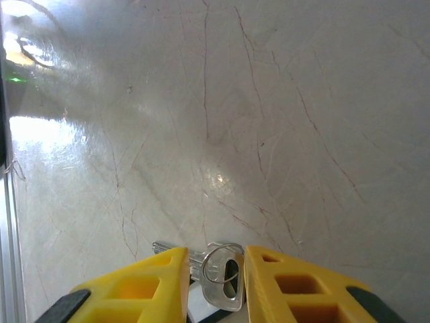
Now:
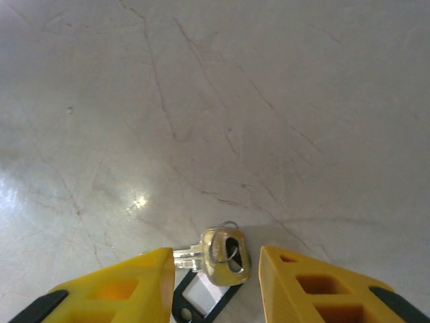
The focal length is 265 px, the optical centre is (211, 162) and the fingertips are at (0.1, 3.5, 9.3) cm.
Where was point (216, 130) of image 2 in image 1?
[248, 140]
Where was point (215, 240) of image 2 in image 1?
[214, 256]
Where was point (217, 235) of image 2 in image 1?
[218, 252]
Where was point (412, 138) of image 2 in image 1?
out of view
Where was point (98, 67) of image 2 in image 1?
[158, 52]
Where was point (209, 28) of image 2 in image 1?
[268, 23]
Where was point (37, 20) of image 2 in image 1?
[123, 0]
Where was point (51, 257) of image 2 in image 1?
[93, 215]
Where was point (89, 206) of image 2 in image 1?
[126, 182]
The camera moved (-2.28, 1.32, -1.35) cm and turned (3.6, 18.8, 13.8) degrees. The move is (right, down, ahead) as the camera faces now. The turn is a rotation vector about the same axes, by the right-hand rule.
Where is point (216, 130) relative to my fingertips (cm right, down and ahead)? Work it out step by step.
In image 1: (248, 140)
Lens distortion: small
Without the rotation = (248, 140) rotated by (-3.6, -18.8, -13.8) degrees = (157, 159)
Shift in x = 157 − 216 = -59 px
Pixels from centre = 157 − 211 = -54 px
Depth = (focal length × move right − pixels from centre × move ahead) / shift = (265 × (-2.28) − (-54) × (-1.35)) / (-59) = (-604.2 − 72.9) / (-59) = -677.1 / (-59) = 11.5 cm
Right of the camera = (x − centre x) × depth / focal length = (216 − 211) × 11.5 / 265 = 0.2 cm
Down from the camera = (y − centre y) × depth / focal length = (130 − 162) × 11.5 / 265 = -1.4 cm
From the fingertips = (right, down, depth) − fingertips = (0.2, -1.4, 11.5) − (0.1, 3.5, 9.3) = (0.1, -4.9, 2.2) cm
Is that point where the fingertips would close? no
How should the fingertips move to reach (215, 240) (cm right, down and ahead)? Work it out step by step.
In image 1: (214, 256)
Lens distortion: small
Without the rotation = (214, 256) rotated by (-3.6, -18.8, -13.8) degrees = (151, 286)
Shift in x = 151 − 215 = -64 px
Pixels from centre = 151 − 211 = -60 px
Depth = (focal length × move right − pixels from centre × move ahead) / shift = (265 × (-2.28) − (-60) × (-1.35)) / (-64) = (-604.2 − 81) / (-64) = -685.2 / (-64) = 10.7 cm
Right of the camera = (x − centre x) × depth / focal length = (215 − 211) × 10.7 / 265 = 0.2 cm
Down from the camera = (y − centre y) × depth / focal length = (240 − 162) × 10.7 / 265 = 3.1 cm
From the fingertips = (right, down, depth) − fingertips = (0.2, 3.1, 10.7) − (0.1, 3.5, 9.3) = (0.1, -0.4, 1.4) cm
Is that point where the fingertips would close? maybe
